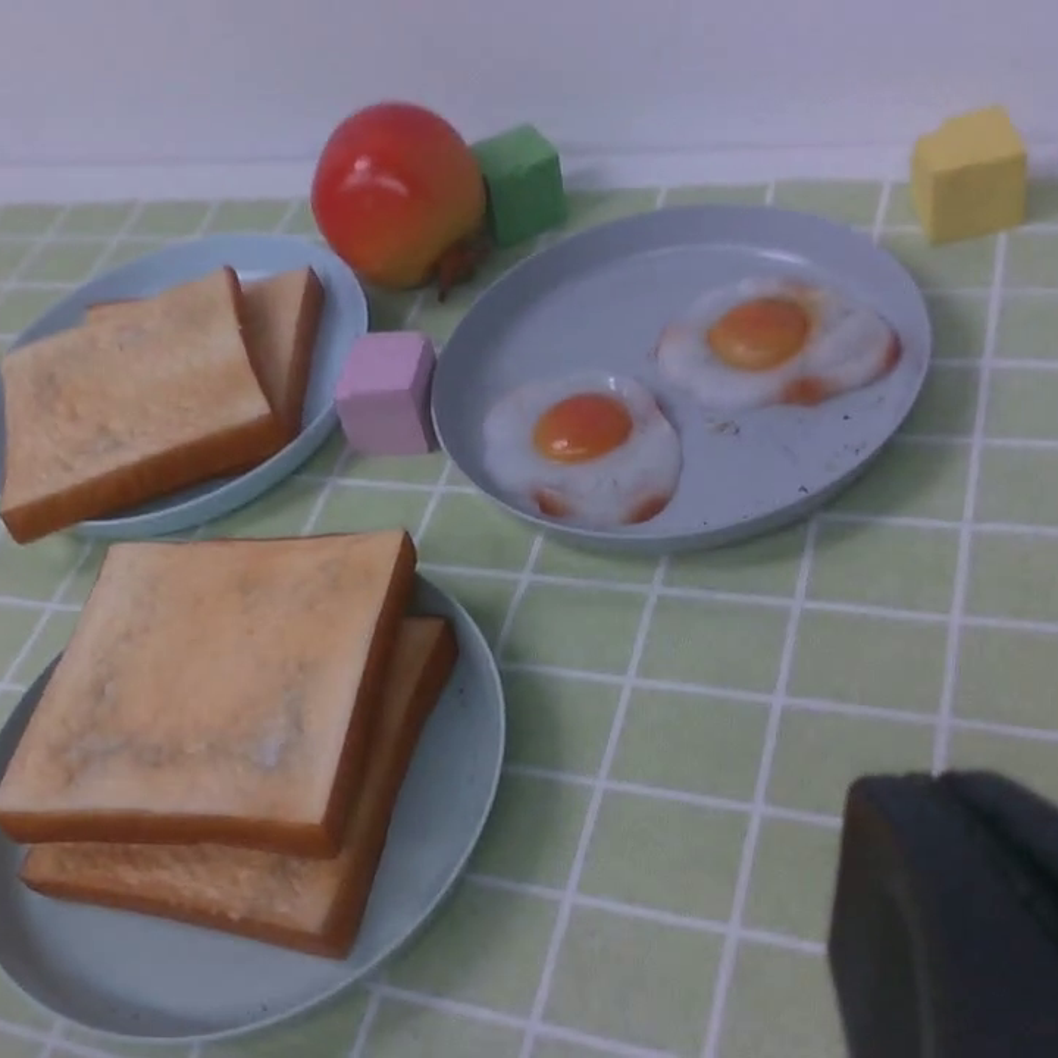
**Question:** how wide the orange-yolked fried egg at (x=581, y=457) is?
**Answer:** 76 mm

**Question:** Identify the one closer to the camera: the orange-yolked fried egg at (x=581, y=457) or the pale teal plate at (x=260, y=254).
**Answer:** the orange-yolked fried egg

